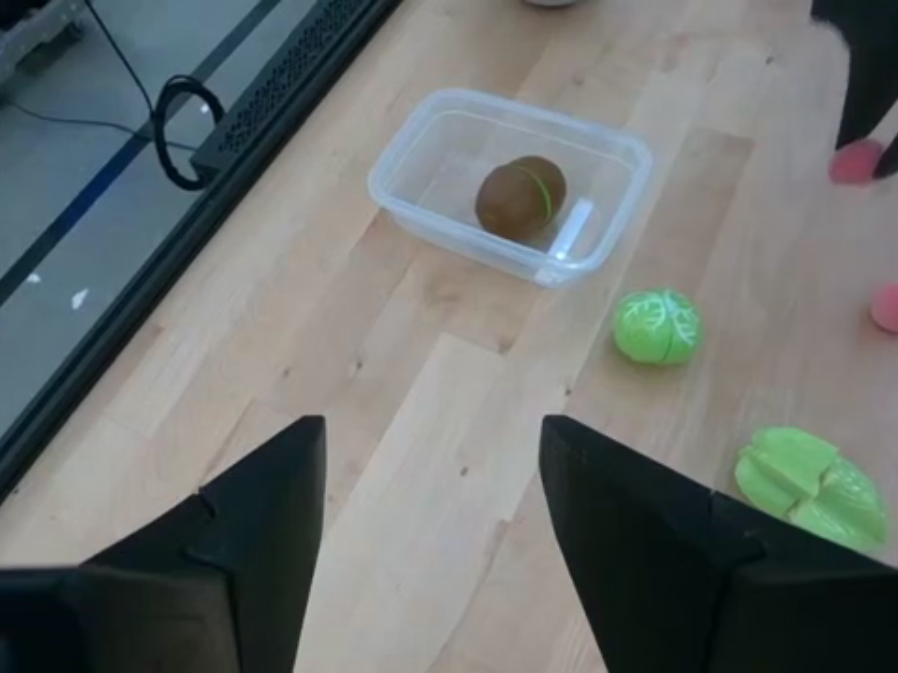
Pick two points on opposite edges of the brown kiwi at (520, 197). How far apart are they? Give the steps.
Real size ≈ 5.1 cm
Edge pixels: (494, 171), (547, 224)
Apparent size = √((547 − 494)² + (224 − 171)²) = 75 px
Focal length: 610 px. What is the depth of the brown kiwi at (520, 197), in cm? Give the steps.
Distance from the camera = focal length × real size / apparent size = 610 × 5.1 / 75 = 41.5 cm
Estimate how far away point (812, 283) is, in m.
0.40
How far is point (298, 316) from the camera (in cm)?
43.8
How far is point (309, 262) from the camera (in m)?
0.46
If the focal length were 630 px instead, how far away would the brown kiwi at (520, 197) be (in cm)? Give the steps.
Distance from the camera = focal length × real size / apparent size = 630 × 5.1 / 75 = 42.8 cm
